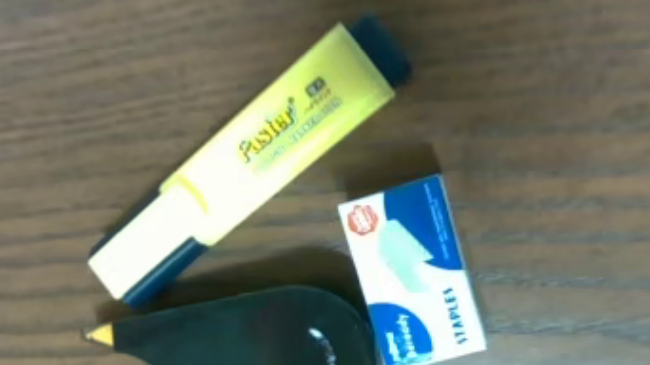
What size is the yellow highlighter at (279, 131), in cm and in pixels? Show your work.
Physical size ≈ 11.4 cm
Edge pixels: (102, 280), (391, 39)
Size in pixels = sqrt((391 - 102)^2 + (280 - 39)^2) = 376 px
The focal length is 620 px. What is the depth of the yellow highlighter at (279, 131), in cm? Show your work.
Distance from the camera = focal length * physical size / size in pixels = 620 * 11.4 / 376 = 18.8 cm
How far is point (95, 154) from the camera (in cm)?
20.5
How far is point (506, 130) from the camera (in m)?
0.183
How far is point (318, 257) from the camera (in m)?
0.197
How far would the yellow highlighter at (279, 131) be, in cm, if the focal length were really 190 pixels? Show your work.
Distance from the camera = focal length * physical size / size in pixels = 190 * 11.4 / 376 = 5.8 cm
